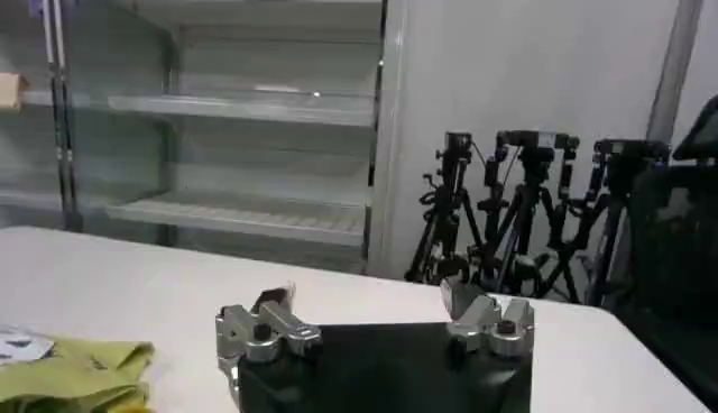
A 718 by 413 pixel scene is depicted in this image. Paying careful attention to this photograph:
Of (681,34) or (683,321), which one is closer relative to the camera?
(683,321)

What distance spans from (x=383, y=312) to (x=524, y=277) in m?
0.890

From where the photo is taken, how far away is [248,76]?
1.519 meters

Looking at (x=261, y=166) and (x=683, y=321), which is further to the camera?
(x=261, y=166)

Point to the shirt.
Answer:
(66, 372)

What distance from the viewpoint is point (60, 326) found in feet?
1.490

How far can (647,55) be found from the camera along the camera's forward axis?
1.443 meters

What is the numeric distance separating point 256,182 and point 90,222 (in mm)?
600

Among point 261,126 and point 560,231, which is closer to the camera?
point 560,231

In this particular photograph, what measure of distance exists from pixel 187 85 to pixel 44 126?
0.751 meters

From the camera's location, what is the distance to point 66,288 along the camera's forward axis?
545 mm

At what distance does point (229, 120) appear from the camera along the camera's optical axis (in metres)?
1.549

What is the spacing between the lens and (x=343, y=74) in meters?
1.463

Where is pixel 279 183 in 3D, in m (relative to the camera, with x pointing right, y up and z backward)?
(-0.353, 0.127, -1.569)

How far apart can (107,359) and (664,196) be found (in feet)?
3.442

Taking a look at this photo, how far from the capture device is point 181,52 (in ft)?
5.038

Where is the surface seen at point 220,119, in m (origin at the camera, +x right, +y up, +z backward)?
(-0.601, 0.395, -1.555)

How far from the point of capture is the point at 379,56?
94.2 centimetres
